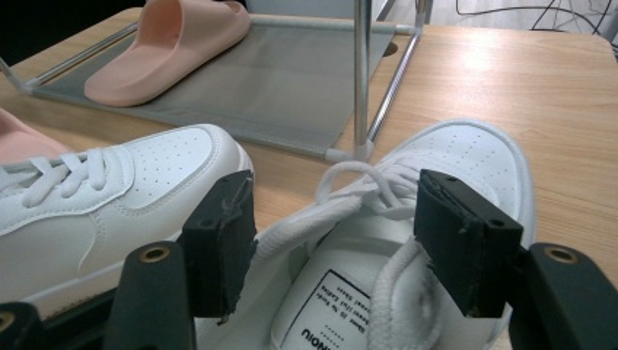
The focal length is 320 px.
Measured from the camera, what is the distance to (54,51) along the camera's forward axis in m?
0.522

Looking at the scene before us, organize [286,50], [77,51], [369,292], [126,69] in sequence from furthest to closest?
[77,51] → [286,50] → [126,69] → [369,292]

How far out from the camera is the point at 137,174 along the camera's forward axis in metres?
0.198

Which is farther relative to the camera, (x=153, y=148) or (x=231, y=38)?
(x=231, y=38)

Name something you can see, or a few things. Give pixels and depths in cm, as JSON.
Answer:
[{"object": "rack leg", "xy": [360, 75], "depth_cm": 20.4}]

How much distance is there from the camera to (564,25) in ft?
5.480

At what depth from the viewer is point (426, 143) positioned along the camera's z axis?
0.196 meters

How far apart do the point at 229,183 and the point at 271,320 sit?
0.284ft

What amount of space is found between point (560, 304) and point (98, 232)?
209 millimetres

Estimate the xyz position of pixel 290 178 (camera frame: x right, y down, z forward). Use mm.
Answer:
(-15, 4, 269)

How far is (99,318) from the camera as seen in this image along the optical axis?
6.4 cm

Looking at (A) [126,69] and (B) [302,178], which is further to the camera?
(A) [126,69]

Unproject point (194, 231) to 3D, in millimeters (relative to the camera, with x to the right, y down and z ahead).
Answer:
(-25, 12, 68)

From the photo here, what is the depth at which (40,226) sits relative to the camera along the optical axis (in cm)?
16.7

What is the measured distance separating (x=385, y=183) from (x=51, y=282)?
0.196 m

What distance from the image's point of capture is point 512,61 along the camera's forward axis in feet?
1.162

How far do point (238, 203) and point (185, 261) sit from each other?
0.020 m

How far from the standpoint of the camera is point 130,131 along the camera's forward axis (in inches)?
13.50
